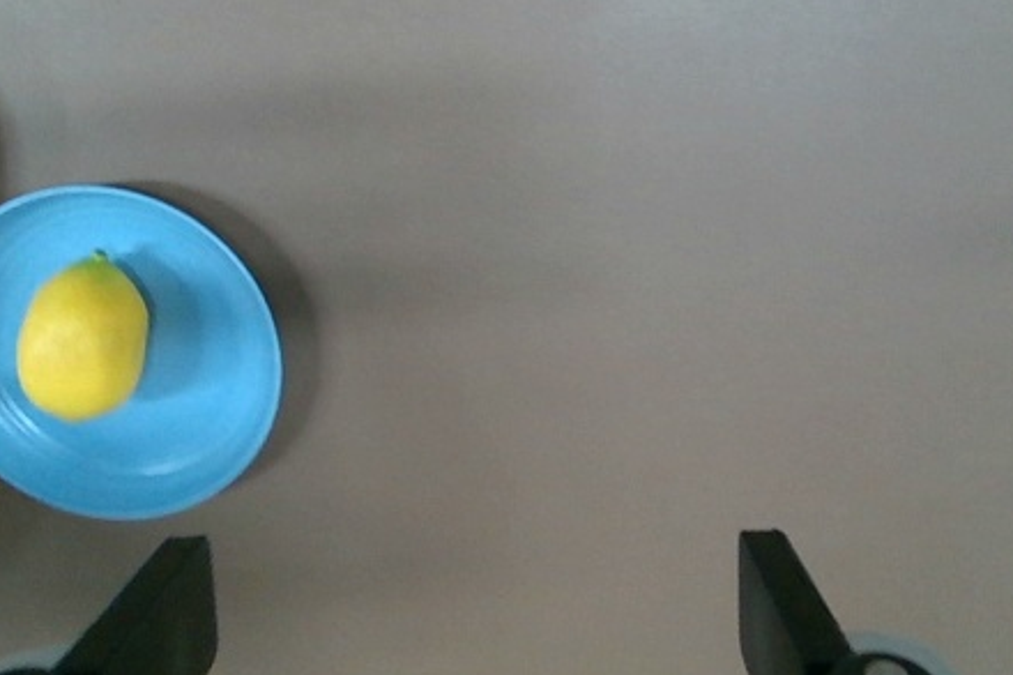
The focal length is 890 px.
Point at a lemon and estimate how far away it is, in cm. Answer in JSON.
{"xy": [84, 330], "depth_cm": 45.1}
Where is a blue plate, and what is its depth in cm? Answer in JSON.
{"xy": [196, 422], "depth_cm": 51.8}
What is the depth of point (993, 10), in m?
0.473
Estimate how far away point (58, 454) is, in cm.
52.0
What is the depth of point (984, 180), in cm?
49.5
